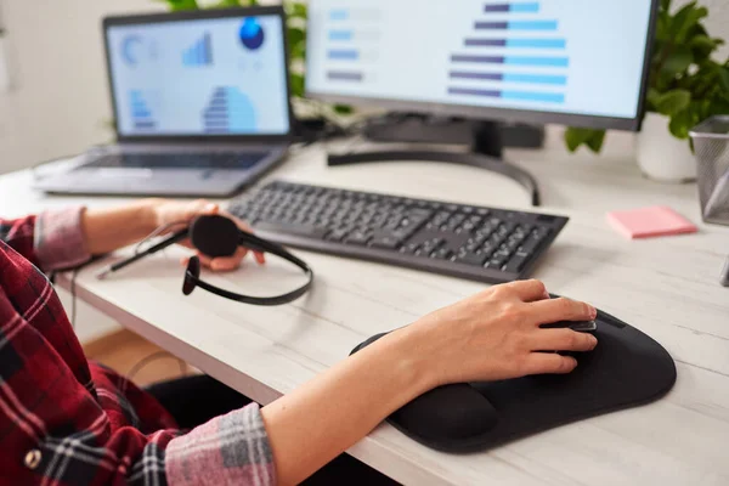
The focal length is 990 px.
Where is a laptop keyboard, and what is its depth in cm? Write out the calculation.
Location: (179, 159)
Edges: (84, 167), (266, 154)
Span in the image = sqrt((266 - 84)^2 + (167 - 154)^2) = 182 px
Real span: about 27.8 cm
Depth = focal length * real span / span in the image = 990 * 27.8 / 182 = 151.2 cm
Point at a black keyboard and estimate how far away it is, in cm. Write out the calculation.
Location: (401, 230)
Edges: (229, 208), (547, 247)
Span in the image = sqrt((547 - 229)^2 + (247 - 208)^2) = 320 px
Real span: about 37.5 cm
Depth = focal length * real span / span in the image = 990 * 37.5 / 320 = 116.0 cm
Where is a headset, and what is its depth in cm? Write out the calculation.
Location: (220, 247)
Edges: (103, 271), (312, 273)
Span in the image = sqrt((312 - 103)^2 + (273 - 271)^2) = 209 px
Real span: about 24.1 cm
Depth = focal length * real span / span in the image = 990 * 24.1 / 209 = 114.2 cm
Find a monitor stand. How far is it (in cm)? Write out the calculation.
Location: (474, 158)
Edges: (331, 153), (535, 180)
Span in the image = sqrt((535 - 331)^2 + (180 - 153)^2) = 206 px
Real span: about 30.5 cm
Depth = focal length * real span / span in the image = 990 * 30.5 / 206 = 146.6 cm
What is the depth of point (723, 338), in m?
0.964
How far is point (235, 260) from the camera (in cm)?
115.1
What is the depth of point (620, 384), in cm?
90.1
